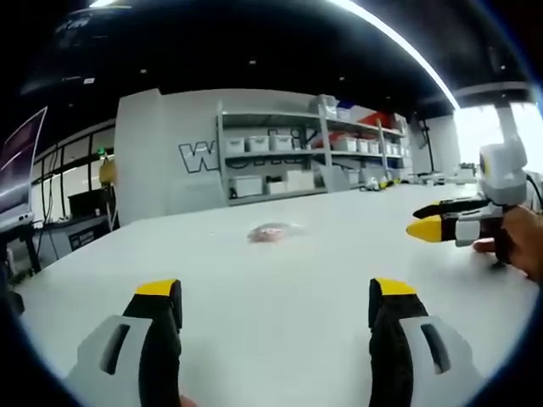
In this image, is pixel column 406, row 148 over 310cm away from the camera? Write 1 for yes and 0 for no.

1

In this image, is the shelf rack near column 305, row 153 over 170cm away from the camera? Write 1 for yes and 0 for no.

1

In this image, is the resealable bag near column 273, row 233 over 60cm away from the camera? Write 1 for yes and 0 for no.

0

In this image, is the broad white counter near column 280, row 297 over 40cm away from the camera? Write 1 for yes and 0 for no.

0

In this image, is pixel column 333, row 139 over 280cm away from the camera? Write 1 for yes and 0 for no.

1

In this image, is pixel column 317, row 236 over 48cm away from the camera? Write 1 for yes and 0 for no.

0

